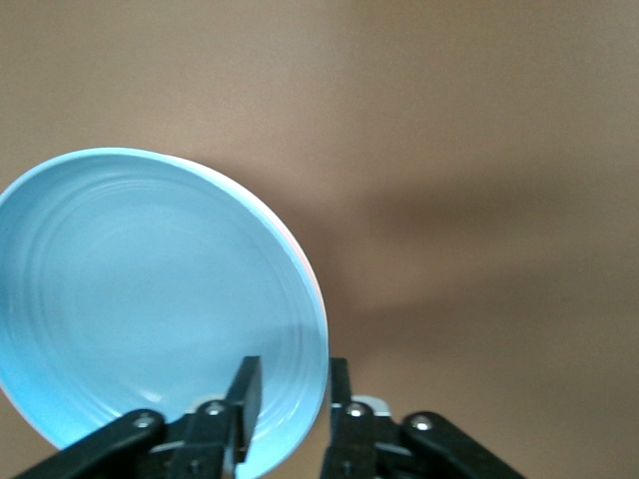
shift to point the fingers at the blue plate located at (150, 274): 3.6in to the left, then 1.2in up.
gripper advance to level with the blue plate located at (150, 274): 2.9in.
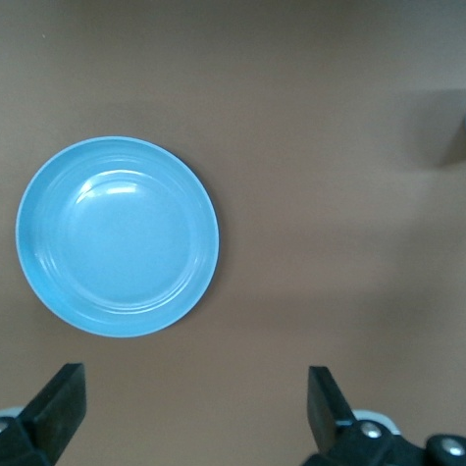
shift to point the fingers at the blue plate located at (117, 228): 3.8in to the left, then 1.7in up.
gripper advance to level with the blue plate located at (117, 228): 9.1in.
